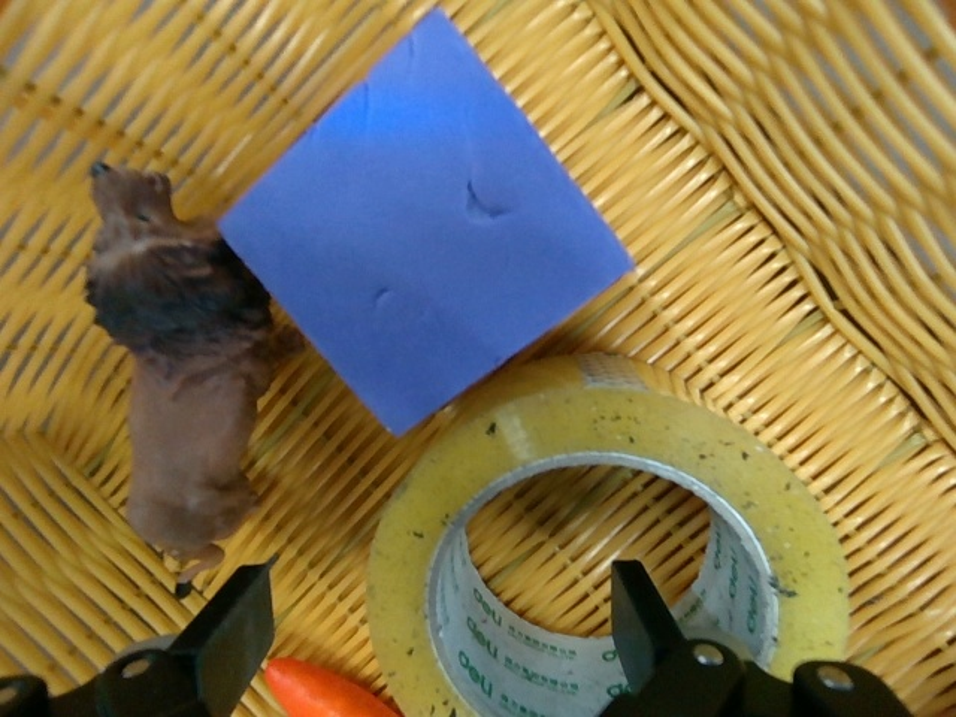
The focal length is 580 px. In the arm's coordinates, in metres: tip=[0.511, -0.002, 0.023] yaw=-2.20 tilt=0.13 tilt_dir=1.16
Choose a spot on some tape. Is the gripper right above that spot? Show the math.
Tape: at (456, 653)
Going straight down, the gripper lands at: (443, 571)
Gap right in the image ≈ 0.006 m
Gap up in the image ≈ -0.013 m
Image right, in the arm's axes = (cos(yaw), sin(yaw)) = (cos(-2.20), sin(-2.20)) = (-0.589, -0.808)
Image up, in the arm's axes = (-sin(yaw), cos(yaw)) = (0.808, -0.589)
Move = gap right * image right + gap up * image up = 0.006 * (-0.589, -0.808) + (-0.013) * (0.808, -0.589) = (-0.014, 0.003) m
New position = tip + move = (0.511, -0.002) + (-0.014, 0.003) = (0.497, 0.001) m
Length of the move = sqrt((-0.014)^2 + 0.003^2) = 0.014 m
Lined up (within 0.02 m)? 0.014 < 0.02, so yes
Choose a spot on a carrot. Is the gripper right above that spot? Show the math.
Carrot: at (309, 690)
Going straight down, the gripper lands at: (443, 571)
Gap right in the image ≈ -0.044 m
Gap up in the image ≈ -0.046 m
Image right, in the arm's axes = (cos(yaw), sin(yaw)) = (cos(-2.20), sin(-2.20)) = (-0.589, -0.808)
Image up, in the arm's axes = (-sin(yaw), cos(yaw)) = (0.808, -0.589)
Move = gap right * image right + gap up * image up = -0.044 * (-0.589, -0.808) + (-0.046) * (0.808, -0.589) = (-0.011, 0.063) m
New position = tip + move = (0.511, -0.002) + (-0.011, 0.063) = (0.500, 0.061) m
Length of the move = sqrt((-0.011)^2 + 0.063^2) = 0.064 m
Lined up (within 0.02 m)? 0.064 >= 0.02, so no
